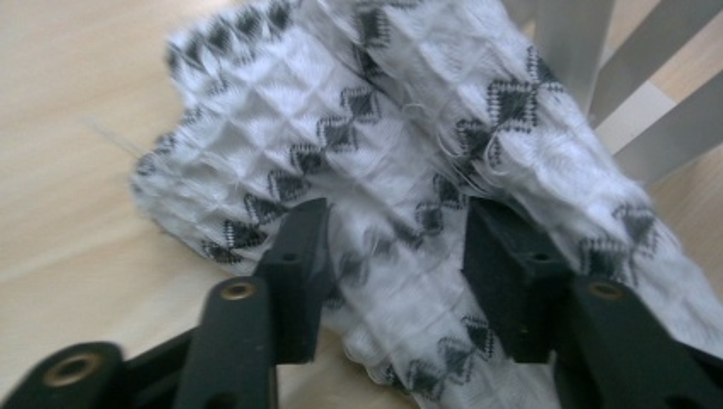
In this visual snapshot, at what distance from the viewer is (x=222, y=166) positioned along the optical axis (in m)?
0.091

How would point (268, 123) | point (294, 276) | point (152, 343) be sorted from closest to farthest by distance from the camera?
point (294, 276) → point (268, 123) → point (152, 343)

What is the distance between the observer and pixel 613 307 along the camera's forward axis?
0.194 feet

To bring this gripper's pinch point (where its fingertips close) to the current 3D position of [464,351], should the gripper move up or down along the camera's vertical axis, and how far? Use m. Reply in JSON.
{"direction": "down", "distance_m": 0.028}

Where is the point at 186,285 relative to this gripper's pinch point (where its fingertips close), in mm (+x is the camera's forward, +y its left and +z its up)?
(7, 67, -19)

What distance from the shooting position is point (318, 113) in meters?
0.095

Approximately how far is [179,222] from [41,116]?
97 mm

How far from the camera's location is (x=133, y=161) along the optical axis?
139 mm

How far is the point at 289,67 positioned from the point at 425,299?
0.224ft

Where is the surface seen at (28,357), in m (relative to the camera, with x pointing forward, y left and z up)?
(0.107, 0.097, -0.044)

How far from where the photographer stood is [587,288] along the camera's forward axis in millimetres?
63

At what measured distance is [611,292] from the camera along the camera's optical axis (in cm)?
6.3

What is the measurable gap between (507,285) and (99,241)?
0.127 metres

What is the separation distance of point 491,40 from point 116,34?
6.72 inches

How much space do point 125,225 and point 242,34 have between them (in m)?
0.078

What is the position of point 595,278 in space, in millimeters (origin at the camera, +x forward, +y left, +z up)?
(66, -42, -13)

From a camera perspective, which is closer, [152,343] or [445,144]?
[445,144]

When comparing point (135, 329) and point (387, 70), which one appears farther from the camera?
point (135, 329)

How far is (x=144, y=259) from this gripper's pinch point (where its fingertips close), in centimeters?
8.3

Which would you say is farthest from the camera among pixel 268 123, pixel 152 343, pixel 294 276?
pixel 152 343

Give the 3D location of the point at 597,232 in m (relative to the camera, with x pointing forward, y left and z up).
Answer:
(0.070, -0.045, -0.005)

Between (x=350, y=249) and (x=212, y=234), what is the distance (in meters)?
0.036

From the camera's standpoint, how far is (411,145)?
0.311 feet

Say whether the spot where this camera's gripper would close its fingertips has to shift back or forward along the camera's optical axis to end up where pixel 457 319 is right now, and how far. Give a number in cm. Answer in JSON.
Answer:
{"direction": "back", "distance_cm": 2.3}

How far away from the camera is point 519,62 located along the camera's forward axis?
72mm

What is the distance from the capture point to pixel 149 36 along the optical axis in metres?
0.167
